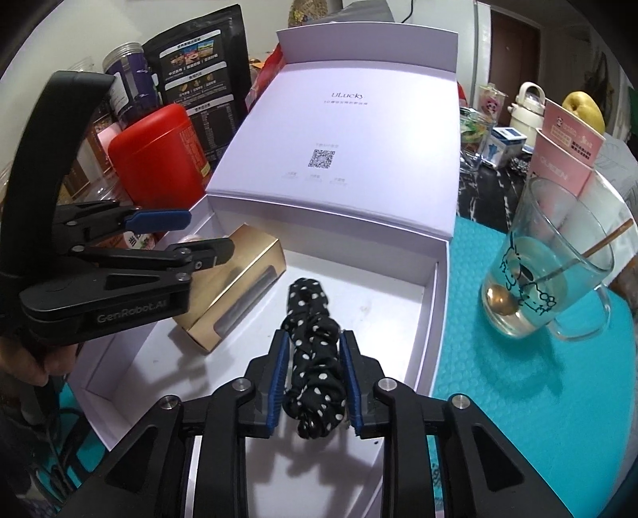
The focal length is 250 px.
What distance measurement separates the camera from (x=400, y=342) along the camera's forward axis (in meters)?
0.165

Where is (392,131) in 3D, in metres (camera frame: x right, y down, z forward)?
(0.066, -0.118, 0.176)

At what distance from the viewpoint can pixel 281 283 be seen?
208 millimetres

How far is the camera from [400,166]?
16.7 centimetres

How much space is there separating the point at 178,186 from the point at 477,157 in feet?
1.506

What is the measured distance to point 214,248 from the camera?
0.148 m

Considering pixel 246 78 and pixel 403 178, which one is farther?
pixel 246 78

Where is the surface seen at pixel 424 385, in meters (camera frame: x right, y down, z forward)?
(0.056, 0.058, 0.106)

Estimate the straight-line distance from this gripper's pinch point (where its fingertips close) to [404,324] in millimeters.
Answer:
80

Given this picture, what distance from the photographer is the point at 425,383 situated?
4.18 inches

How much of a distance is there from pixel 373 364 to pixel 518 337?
0.160 m

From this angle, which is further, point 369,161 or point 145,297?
point 369,161

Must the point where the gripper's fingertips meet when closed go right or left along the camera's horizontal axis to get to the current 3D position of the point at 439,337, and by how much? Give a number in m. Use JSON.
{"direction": "right", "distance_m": 0.065}

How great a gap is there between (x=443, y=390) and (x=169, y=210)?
0.800 feet

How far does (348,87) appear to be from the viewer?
0.202 m

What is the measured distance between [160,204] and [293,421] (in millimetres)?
236

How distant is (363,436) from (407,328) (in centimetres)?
12.0

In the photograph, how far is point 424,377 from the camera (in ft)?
0.365

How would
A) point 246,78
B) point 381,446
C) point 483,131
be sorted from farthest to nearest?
point 483,131
point 246,78
point 381,446

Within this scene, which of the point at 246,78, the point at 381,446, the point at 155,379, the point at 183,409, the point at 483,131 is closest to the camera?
the point at 183,409

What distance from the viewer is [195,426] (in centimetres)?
6.1

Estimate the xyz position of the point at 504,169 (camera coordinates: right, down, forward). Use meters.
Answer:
(0.358, -0.192, 0.328)

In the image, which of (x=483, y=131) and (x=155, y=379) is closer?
(x=155, y=379)

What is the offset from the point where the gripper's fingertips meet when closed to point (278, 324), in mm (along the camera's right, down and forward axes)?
(-28, 4, 55)

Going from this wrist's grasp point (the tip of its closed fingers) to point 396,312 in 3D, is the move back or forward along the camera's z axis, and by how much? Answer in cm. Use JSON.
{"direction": "forward", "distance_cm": 5.1}

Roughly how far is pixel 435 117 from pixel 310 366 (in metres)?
0.222

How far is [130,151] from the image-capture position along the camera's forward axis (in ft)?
0.539
